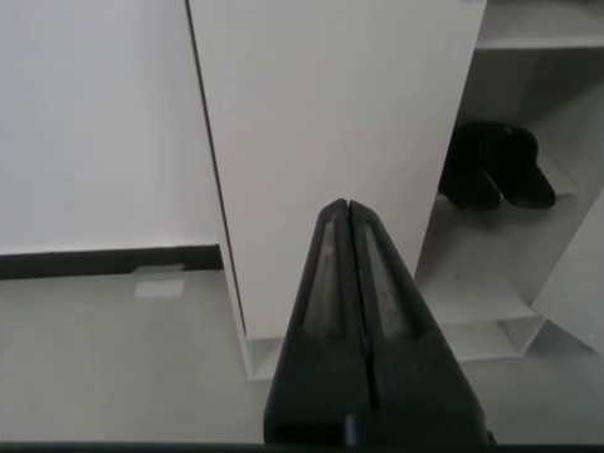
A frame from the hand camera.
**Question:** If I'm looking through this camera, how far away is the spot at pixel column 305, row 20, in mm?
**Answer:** 361 mm.

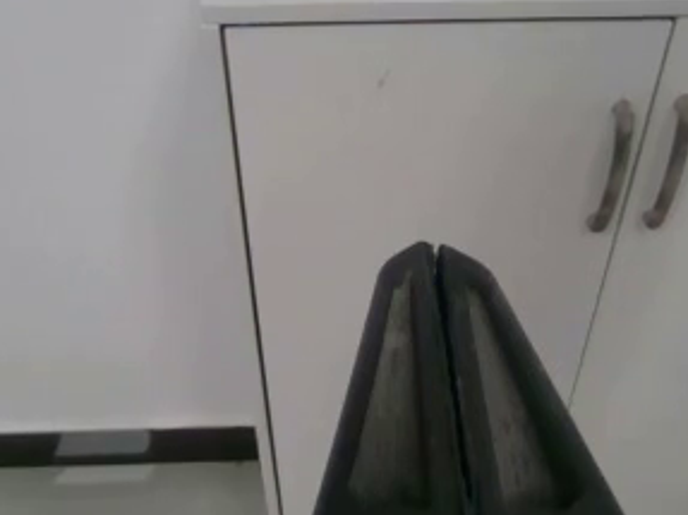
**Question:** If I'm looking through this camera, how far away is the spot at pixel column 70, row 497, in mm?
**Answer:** 1041 mm.

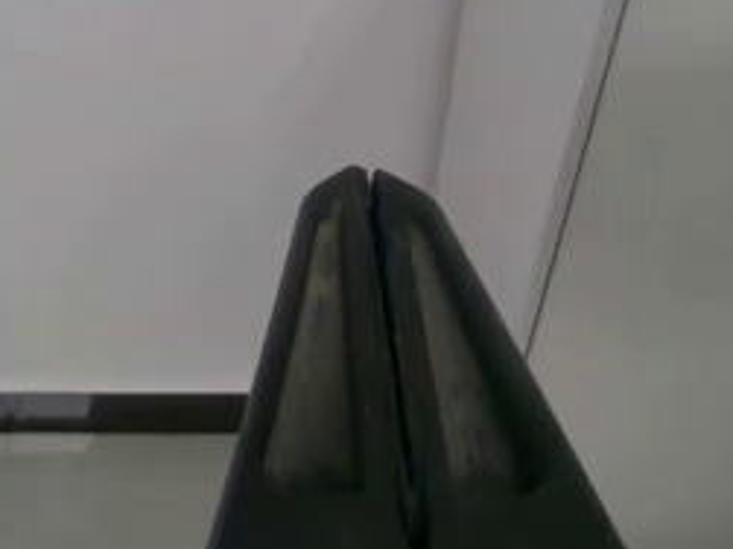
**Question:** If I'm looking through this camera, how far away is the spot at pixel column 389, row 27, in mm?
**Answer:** 760 mm.

